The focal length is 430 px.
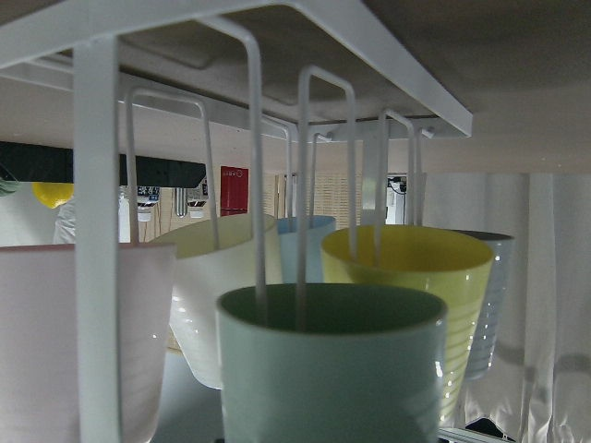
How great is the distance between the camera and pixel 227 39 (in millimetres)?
154

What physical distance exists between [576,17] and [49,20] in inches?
6.10

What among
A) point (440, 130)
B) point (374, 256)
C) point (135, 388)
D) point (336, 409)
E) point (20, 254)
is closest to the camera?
point (336, 409)

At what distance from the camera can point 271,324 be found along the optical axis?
163 millimetres

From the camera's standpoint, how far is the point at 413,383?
4.62 inches

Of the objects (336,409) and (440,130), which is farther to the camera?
(440,130)

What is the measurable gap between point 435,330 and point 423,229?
0.106 metres

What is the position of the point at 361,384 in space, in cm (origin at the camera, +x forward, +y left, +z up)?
(11.1, -1.7, -4.2)

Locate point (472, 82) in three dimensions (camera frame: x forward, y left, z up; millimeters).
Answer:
(202, -83, 66)

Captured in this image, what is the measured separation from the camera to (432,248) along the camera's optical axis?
21.7 cm

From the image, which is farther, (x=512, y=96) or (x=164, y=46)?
(x=512, y=96)

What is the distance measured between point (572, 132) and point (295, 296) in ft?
0.973

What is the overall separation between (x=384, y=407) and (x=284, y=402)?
2.6cm

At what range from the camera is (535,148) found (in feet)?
1.462

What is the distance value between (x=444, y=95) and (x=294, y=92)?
0.078m

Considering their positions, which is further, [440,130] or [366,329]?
[440,130]

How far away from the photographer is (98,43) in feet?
0.381

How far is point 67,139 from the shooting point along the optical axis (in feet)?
1.543

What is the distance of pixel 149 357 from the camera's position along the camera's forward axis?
0.163m

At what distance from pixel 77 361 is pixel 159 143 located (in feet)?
1.242

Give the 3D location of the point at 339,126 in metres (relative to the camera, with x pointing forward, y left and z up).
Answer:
(0.324, -0.033, 0.073)

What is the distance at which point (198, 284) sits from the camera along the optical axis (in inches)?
8.07

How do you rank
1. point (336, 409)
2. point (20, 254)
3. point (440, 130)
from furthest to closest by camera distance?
point (440, 130)
point (20, 254)
point (336, 409)
